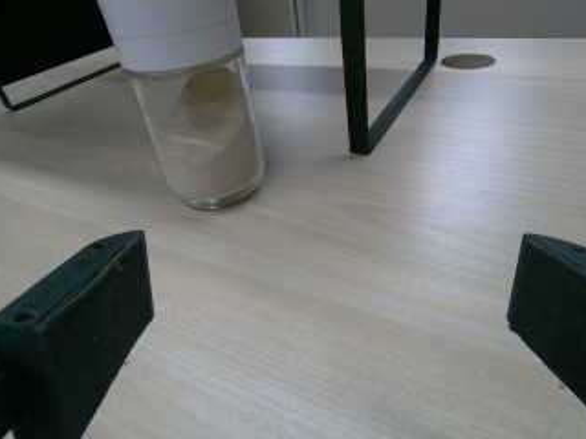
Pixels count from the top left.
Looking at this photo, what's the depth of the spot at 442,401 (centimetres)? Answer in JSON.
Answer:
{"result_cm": 16.1}
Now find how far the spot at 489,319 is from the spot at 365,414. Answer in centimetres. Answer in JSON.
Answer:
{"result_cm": 7.7}
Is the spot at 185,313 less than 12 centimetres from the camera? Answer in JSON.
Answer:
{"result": false}
